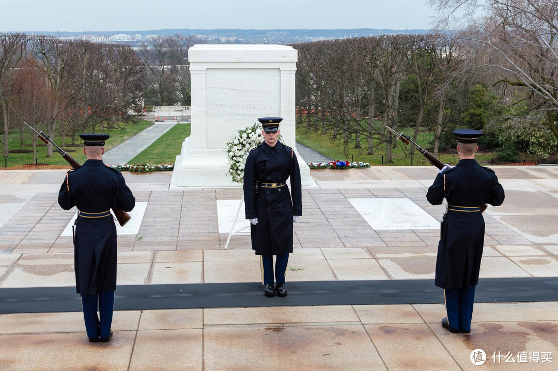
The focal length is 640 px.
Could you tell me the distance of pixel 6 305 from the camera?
532 centimetres

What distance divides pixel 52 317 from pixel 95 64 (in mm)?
33766

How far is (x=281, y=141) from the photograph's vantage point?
711 cm

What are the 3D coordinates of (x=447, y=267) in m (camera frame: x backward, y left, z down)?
(-4.77, -1.26, 0.62)

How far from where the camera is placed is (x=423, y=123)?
25797 mm

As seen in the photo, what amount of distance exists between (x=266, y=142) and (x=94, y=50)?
34.5 m

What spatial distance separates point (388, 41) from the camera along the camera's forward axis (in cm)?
2512

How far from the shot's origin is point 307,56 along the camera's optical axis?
3600cm

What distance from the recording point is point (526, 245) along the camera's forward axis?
23.9ft

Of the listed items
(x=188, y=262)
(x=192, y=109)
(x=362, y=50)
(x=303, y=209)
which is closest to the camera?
(x=188, y=262)

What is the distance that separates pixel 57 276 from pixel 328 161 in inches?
769

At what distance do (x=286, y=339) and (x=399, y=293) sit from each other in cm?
141

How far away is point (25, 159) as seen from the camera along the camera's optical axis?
25797 mm

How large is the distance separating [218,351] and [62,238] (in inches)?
145

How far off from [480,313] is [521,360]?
862mm

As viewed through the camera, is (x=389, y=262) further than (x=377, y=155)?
No

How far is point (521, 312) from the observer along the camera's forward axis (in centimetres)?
526

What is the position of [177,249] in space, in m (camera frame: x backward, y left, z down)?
(-7.08, 1.12, 0.72)

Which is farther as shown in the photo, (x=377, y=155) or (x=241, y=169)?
(x=377, y=155)

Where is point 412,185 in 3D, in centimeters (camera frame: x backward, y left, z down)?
(-1072, -224, 0)

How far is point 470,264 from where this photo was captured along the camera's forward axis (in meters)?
4.77

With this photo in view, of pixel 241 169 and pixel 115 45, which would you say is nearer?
pixel 241 169

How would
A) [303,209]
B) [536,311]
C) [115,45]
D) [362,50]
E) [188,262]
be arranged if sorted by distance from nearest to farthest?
1. [536,311]
2. [188,262]
3. [303,209]
4. [362,50]
5. [115,45]
